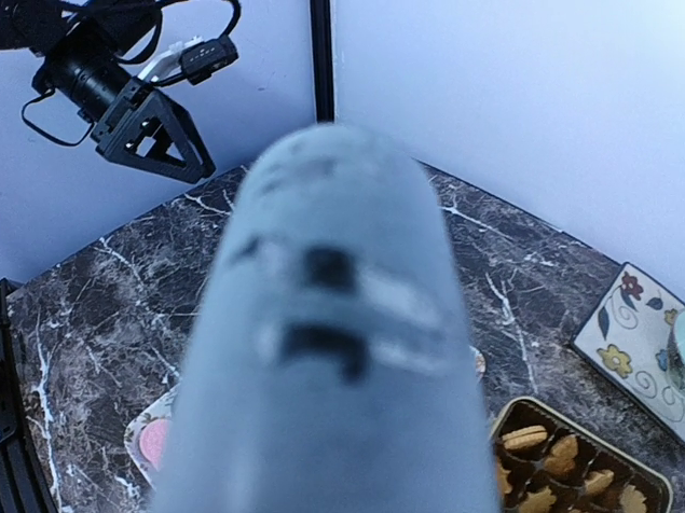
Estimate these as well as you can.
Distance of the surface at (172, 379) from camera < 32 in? yes
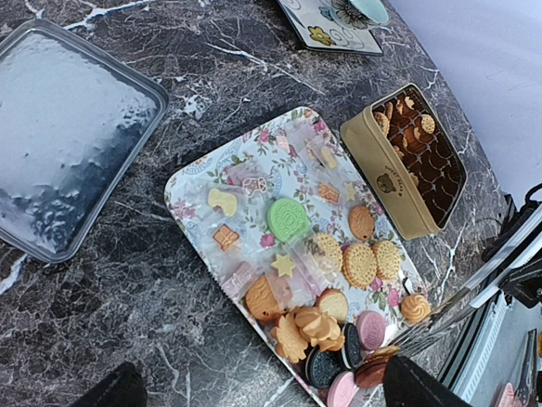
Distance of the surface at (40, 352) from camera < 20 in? yes
